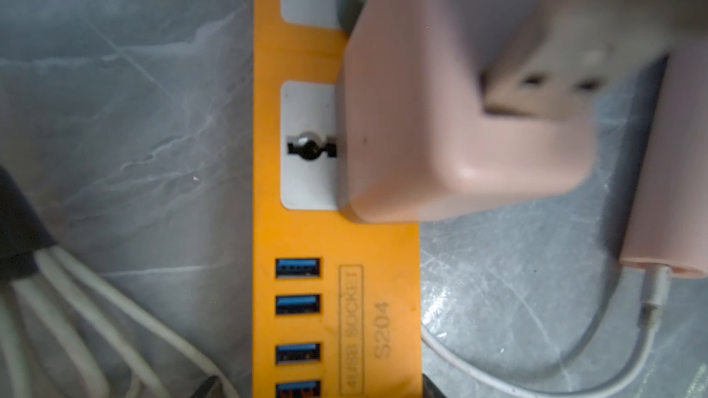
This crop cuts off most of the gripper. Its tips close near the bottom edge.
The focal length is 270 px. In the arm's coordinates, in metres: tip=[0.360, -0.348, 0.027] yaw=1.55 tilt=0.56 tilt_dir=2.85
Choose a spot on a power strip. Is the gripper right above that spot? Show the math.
Power strip: at (337, 338)
Where the gripper would land: (319, 389)
Offset right in the image ≈ 0.003 m
Offset up in the image ≈ 0.021 m
Image right, in the arm's axes = (cos(yaw), sin(yaw)) = (cos(1.55), sin(1.55)) = (0.021, 1.000)
Image up, in the arm's axes = (-sin(yaw), cos(yaw)) = (-1.000, 0.021)
Move = offset right * image right + offset up * image up = 0.003 * (0.021, 1.000) + 0.021 * (-1.000, 0.021) = (-0.021, 0.003) m
Goal = tip + move = (0.360, -0.348) + (-0.021, 0.003) = (0.339, -0.345) m
Distance to move = sqrt((-0.021)^2 + 0.003^2) = 0.021 m
Lined up (within 0.02 m)? 0.021 >= 0.02, so no
